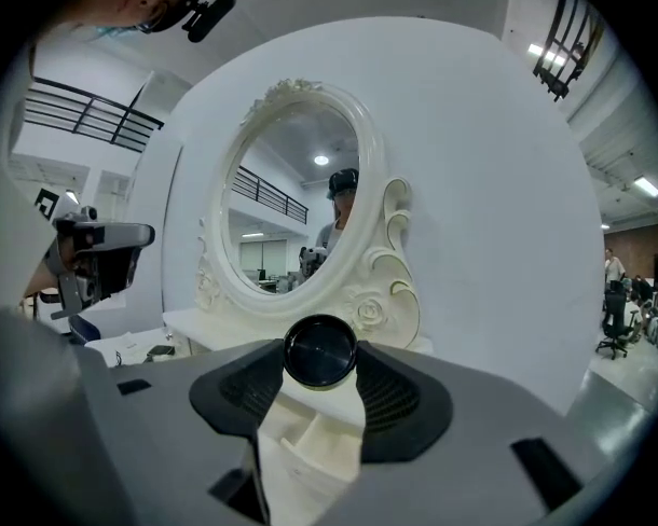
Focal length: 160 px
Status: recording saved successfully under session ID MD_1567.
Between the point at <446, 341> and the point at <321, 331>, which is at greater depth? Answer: point at <446, 341>
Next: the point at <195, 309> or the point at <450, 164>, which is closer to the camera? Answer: point at <450, 164>
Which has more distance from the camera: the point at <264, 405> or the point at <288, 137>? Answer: point at <288, 137>
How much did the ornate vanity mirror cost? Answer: I can't tell what the mirror cost from this photo.
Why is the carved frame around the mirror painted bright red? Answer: The carved frame isn't red; it is white or cream-coloured.
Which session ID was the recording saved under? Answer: The recording was saved under session ID MD_1567.
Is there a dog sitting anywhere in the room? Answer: No, there is no dog in view.
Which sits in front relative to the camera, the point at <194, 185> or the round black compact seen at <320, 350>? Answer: round black compact seen at <320, 350>
